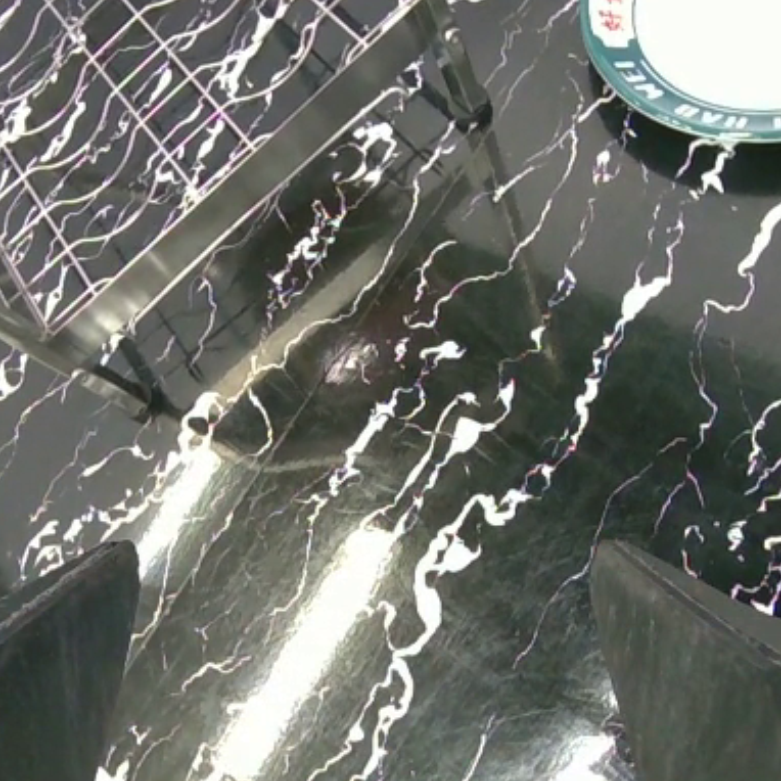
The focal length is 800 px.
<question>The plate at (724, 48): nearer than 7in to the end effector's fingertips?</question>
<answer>no</answer>
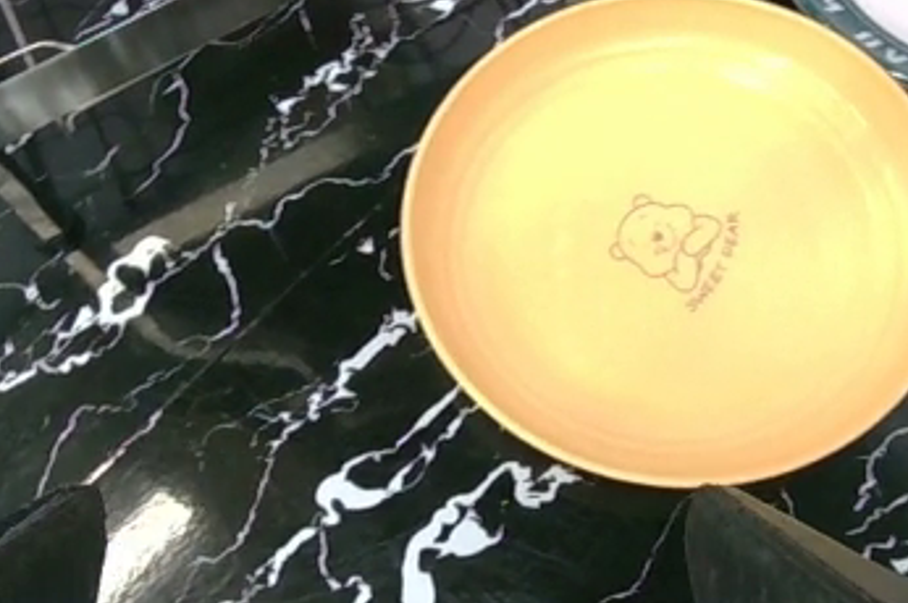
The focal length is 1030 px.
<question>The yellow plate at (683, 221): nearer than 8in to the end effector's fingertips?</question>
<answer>no</answer>
